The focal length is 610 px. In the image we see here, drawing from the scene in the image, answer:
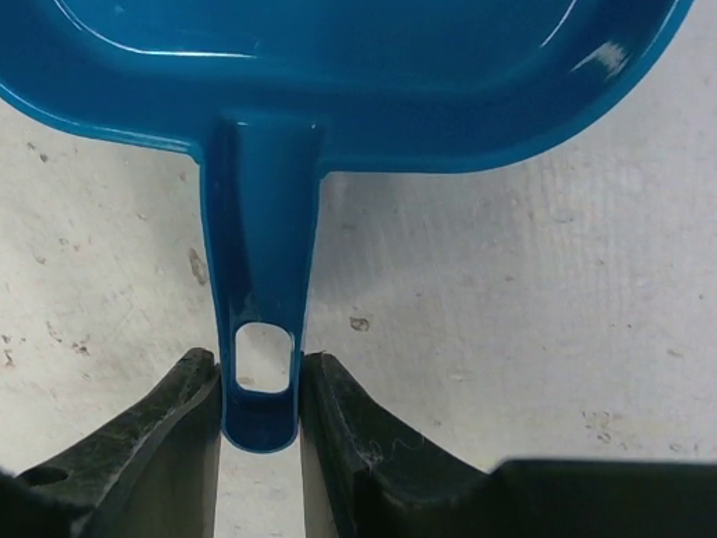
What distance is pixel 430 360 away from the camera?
0.17 metres

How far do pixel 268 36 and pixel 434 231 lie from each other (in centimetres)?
5.7

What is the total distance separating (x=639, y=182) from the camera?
134 millimetres

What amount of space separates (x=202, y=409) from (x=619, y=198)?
9.7 centimetres

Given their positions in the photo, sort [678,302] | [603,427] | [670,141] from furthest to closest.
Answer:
1. [603,427]
2. [678,302]
3. [670,141]

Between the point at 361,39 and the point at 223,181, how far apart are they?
1.47 inches

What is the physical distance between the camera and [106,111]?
0.10 metres

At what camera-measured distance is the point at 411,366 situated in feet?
0.56

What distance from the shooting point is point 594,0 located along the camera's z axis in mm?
111

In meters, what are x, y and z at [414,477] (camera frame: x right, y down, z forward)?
(0.007, 0.025, 0.073)

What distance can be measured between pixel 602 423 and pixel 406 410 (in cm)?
5.4

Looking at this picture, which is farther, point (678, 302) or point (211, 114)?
point (678, 302)

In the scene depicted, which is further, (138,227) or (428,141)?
(138,227)

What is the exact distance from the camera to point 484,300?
155 millimetres

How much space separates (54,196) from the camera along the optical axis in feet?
0.47

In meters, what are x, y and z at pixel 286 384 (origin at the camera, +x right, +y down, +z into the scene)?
(-0.017, 0.028, 0.143)

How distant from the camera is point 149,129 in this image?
0.10 meters

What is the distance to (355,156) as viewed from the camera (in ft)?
0.35

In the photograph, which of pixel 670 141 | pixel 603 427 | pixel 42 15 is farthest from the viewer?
pixel 603 427

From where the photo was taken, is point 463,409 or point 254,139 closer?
point 254,139

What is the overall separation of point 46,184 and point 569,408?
0.15 meters

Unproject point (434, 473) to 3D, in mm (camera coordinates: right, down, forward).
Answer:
(9, 25, 75)
